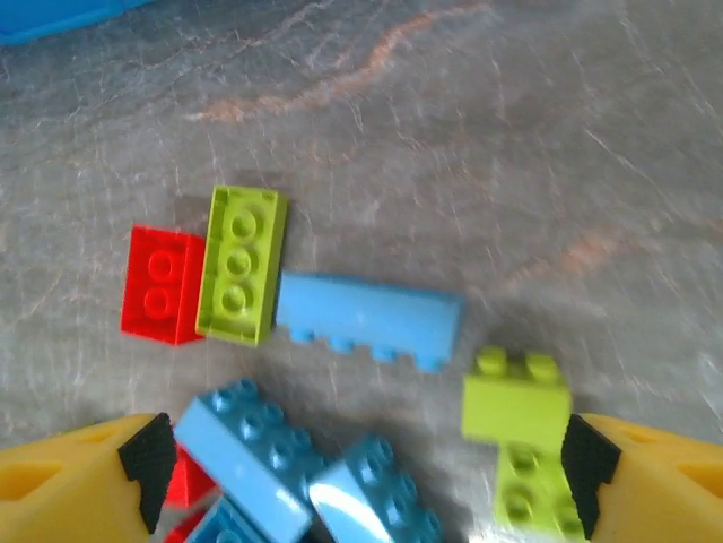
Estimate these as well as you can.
> Which way, and how far, should the hand shift sideways to be centered on the long yellow-green three-by-two brick at (246, 221)?
Options: 2.0 inches right | 2.0 inches left
2.0 inches left
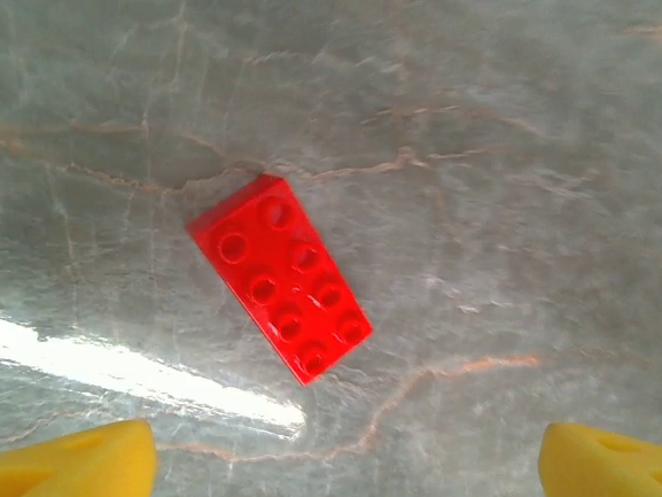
> Which way, and how far, should the hand shift sideways to be centered on the red lego at (258, 238)?
Options: 1.0 inches left | 1.0 inches right
1.0 inches left
